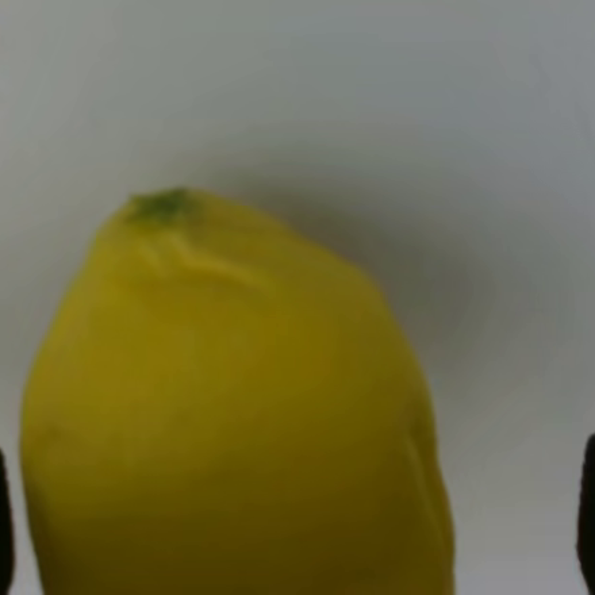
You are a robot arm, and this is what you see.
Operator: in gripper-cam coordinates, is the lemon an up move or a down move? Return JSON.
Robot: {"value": "up"}
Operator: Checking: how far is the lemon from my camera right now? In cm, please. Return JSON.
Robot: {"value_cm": 10.1}
